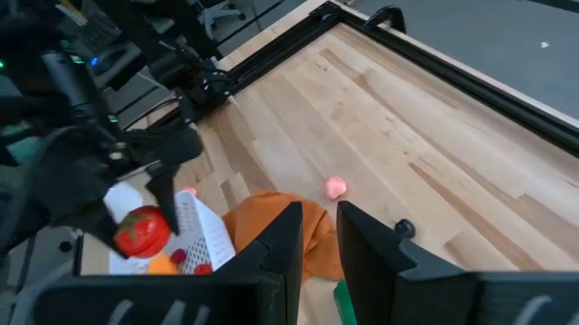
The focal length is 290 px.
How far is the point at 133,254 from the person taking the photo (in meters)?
0.294

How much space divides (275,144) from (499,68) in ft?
4.896

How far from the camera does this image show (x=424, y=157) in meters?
0.408

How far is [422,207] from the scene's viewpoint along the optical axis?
0.371 metres

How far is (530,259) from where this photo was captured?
29.9cm

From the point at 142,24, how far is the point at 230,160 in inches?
11.14

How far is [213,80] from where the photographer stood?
0.673 meters

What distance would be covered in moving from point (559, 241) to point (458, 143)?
0.155 metres

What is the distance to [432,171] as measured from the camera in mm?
392

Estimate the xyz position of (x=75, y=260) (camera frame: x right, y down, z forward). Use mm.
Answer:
(-436, 194, 574)

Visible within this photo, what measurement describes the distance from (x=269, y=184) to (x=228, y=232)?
0.329ft

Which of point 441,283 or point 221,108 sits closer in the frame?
point 441,283

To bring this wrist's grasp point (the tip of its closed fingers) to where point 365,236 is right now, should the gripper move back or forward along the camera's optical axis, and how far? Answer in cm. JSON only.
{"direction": "back", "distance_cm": 3.4}

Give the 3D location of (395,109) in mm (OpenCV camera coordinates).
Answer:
(163, -86, 474)

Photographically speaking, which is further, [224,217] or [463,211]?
[224,217]

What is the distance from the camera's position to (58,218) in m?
0.248

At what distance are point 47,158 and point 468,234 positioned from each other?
42.0 centimetres

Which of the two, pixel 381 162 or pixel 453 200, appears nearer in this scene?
pixel 453 200

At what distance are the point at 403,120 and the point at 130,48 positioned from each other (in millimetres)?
916

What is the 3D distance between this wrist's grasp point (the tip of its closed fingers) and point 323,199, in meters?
0.328

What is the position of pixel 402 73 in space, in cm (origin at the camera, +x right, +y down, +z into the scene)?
(18.8, -15.7, 51.4)

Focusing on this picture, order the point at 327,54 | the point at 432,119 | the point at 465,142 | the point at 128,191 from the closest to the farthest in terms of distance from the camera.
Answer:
the point at 465,142 < the point at 432,119 < the point at 128,191 < the point at 327,54

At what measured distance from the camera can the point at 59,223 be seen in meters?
0.253

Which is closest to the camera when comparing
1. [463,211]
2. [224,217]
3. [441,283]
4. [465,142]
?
[441,283]

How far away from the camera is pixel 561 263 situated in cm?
28.9

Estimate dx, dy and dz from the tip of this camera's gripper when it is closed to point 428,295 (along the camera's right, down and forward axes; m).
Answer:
(0.011, 0.003, -0.063)

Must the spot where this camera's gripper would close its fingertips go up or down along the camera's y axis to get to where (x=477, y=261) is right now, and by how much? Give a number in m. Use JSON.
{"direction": "down", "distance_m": 0.089}
